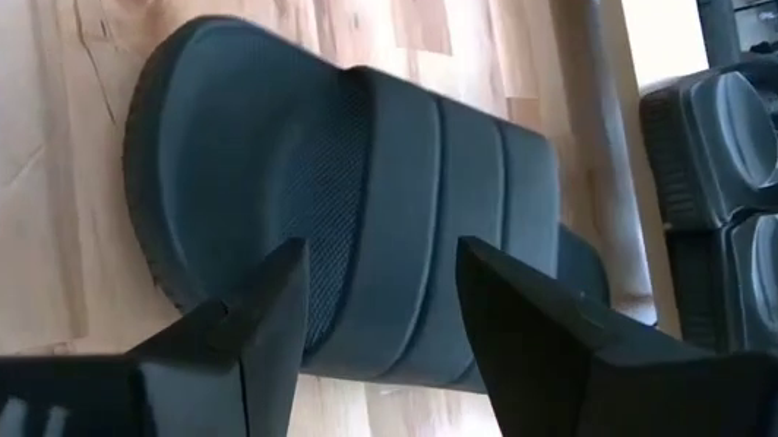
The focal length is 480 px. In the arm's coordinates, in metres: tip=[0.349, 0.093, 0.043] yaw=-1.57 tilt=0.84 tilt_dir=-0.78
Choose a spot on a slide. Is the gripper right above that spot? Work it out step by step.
Slide: at (364, 255)
Where the gripper would land: (347, 256)
Error right in the picture ≈ 0.005 m
Error up in the picture ≈ 0.000 m
Picture right, in the arm's axes = (cos(yaw), sin(yaw)) = (cos(-1.57), sin(-1.57)) = (0.001, -1.000)
Picture up, in the arm's axes = (-sin(yaw), cos(yaw)) = (1.000, 0.001)
Move = error right × picture right + error up × picture up = 0.005 × (0.001, -1.000) + 0.000 × (1.000, 0.001) = (0.000, -0.005) m
Goal = tip + move = (0.349, 0.093) + (0.000, -0.005) = (0.349, 0.088) m
Distance to move = √(0.000² + (-0.005)²) = 0.005 m
Lined up (within 0.02 m)? 0.005 < 0.02, so yes
